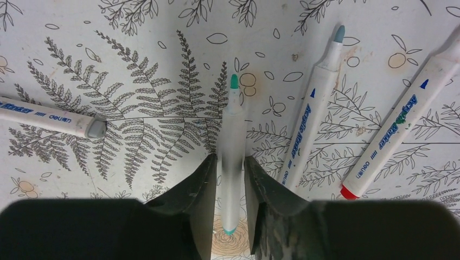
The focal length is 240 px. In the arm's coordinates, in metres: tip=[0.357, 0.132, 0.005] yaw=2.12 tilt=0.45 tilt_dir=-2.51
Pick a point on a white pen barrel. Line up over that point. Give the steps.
White pen barrel: at (232, 132)
Spot straight below the gripper: (231, 161)
Gap right in the image ≈ 0.001 m
Gap up in the image ≈ 0.023 m
Image right, in the arm's axes = (cos(yaw), sin(yaw)) = (cos(2.12), sin(2.12)) = (-0.522, 0.853)
Image up, in the arm's axes = (-sin(yaw), cos(yaw)) = (-0.853, -0.522)
Move = gap right × image right + gap up × image up = 0.001 × (-0.522, 0.853) + 0.023 × (-0.853, -0.522) = (-0.020, -0.011) m
New position = tip + move = (0.357, 0.132) + (-0.020, -0.011) = (0.337, 0.121) m
Distance to move = √((-0.020)² + (-0.011)²) = 0.023 m
Lined up to begin with (within 0.02 m)? 0.023 ≥ 0.02, so no
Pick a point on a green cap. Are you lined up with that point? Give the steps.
Green cap: at (234, 83)
Spot straight below the gripper: (231, 161)
Gap right in the image ≈ 0.002 m
Gap up in the image ≈ 0.049 m
Image right, in the arm's axes = (cos(yaw), sin(yaw)) = (cos(2.12), sin(2.12)) = (-0.522, 0.853)
Image up, in the arm's axes = (-sin(yaw), cos(yaw)) = (-0.853, -0.522)
Move = gap right × image right + gap up × image up = 0.002 × (-0.522, 0.853) + 0.049 × (-0.853, -0.522) = (-0.043, -0.024) m
New position = tip + move = (0.357, 0.132) + (-0.043, -0.024) = (0.314, 0.108) m
Distance to move = √((-0.043)² + (-0.024)²) = 0.049 m
Lined up (within 0.02 m)? 0.049 ≥ 0.02, so no
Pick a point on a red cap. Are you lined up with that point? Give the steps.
Red cap: at (347, 194)
Spot straight below the gripper: (231, 161)
Gap right in the image ≈ 0.074 m
Gap up in the image ≈ -0.022 m
Image right, in the arm's axes = (cos(yaw), sin(yaw)) = (cos(2.12), sin(2.12)) = (-0.522, 0.853)
Image up, in the arm's axes = (-sin(yaw), cos(yaw)) = (-0.853, -0.522)
Move = gap right × image right + gap up × image up = 0.074 × (-0.522, 0.853) + (-0.022) × (-0.853, -0.522) = (-0.020, 0.075) m
New position = tip + move = (0.357, 0.132) + (-0.020, 0.075) = (0.337, 0.207) m
Distance to move = √((-0.020)² + 0.075²) = 0.078 m
Lined up (within 0.02 m)? 0.078 ≥ 0.02, so no
